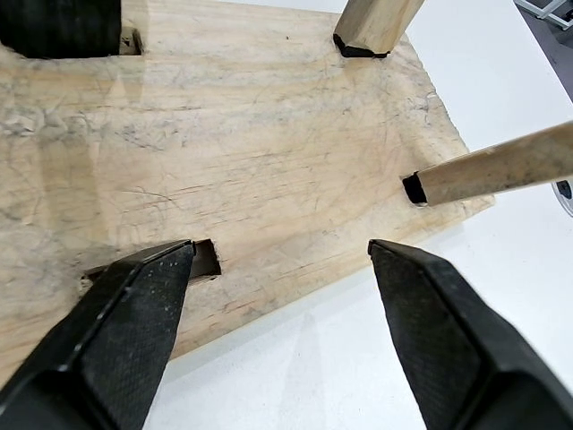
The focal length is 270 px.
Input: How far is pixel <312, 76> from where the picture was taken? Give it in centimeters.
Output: Depth: 14.4 cm.
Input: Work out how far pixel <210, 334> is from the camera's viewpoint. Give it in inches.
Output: Its depth is about 3.7 in.
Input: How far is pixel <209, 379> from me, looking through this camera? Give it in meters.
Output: The depth is 0.109 m.
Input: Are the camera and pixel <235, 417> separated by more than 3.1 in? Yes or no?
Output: Yes.
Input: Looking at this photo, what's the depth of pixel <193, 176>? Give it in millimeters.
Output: Depth: 109 mm.
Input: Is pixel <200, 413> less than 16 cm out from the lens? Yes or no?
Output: Yes.
